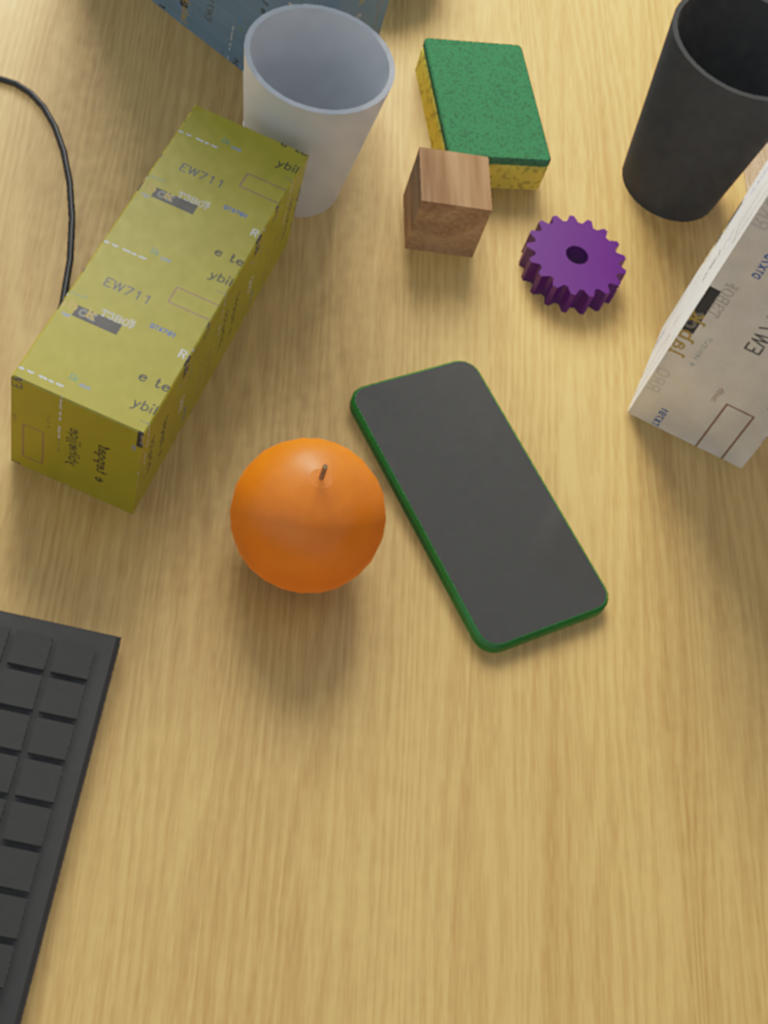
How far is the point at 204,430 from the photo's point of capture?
72.6 cm

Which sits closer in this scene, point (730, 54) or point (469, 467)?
point (469, 467)

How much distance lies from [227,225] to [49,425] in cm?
13.5

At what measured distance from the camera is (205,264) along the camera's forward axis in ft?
2.26

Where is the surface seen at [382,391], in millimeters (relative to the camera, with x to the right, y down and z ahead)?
(-1, -63, 753)

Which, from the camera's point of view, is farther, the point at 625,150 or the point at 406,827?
the point at 625,150

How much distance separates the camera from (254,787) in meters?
0.64

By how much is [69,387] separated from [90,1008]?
0.859 ft

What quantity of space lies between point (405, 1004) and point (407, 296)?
0.38 m

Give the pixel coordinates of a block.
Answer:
(446, 202)

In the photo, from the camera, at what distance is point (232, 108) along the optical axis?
84.4 centimetres

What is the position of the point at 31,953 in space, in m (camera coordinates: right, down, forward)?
(-0.139, 0.174, 0.568)

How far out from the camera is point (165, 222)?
696 mm

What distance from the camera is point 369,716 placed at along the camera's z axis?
0.67 meters

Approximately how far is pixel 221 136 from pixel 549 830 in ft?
1.25

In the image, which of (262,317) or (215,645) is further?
(262,317)

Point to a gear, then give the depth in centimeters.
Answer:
[572,264], 81.8 centimeters

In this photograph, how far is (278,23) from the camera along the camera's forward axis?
2.510 ft

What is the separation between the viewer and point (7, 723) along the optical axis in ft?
2.00
